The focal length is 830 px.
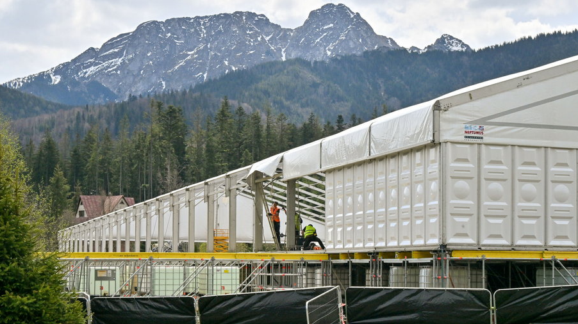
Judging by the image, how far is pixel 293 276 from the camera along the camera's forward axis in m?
24.1

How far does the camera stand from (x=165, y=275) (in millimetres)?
23777

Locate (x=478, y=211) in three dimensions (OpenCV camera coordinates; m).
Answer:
(4.08, 1.07, 17.85)

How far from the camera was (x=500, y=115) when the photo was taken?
18.1 meters

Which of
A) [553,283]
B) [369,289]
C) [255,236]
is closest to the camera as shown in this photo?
[369,289]

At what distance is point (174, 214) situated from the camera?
3875 centimetres

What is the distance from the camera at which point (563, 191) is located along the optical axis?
61.0 feet

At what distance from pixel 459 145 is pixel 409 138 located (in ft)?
4.17

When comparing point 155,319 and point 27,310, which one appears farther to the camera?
point 155,319

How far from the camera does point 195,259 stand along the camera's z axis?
22886mm

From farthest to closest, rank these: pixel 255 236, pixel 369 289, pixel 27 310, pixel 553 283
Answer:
pixel 255 236 > pixel 553 283 > pixel 369 289 > pixel 27 310

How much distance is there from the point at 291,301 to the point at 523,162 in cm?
651

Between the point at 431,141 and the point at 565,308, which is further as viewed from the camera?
the point at 431,141

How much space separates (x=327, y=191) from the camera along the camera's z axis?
23.6m

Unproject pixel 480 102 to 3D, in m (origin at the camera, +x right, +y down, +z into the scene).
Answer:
(4.17, -1.30, 18.06)

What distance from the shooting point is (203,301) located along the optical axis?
1560 centimetres

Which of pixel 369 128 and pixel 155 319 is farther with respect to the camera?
pixel 369 128

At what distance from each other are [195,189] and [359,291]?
21.3m

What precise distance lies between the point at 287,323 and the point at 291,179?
12957 mm

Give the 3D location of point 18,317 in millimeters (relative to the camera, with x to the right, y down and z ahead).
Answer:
(-4240, 2449, 13045)

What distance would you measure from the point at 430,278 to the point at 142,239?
4579 cm

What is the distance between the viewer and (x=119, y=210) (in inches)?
2128

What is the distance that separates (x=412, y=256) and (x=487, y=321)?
13.4ft
